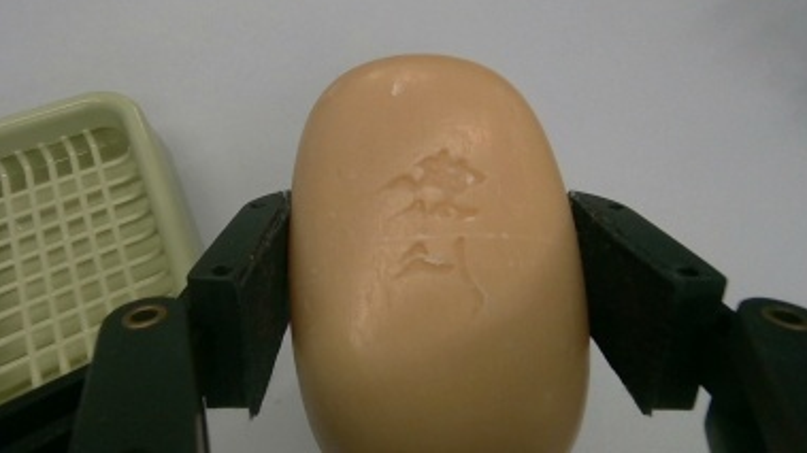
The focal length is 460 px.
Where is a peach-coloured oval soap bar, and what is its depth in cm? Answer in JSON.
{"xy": [439, 290], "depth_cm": 7.4}
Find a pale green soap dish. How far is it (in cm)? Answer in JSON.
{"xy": [62, 239], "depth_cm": 17.7}
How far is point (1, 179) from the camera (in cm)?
18.8
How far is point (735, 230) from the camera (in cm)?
21.5
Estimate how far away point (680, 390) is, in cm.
6.9
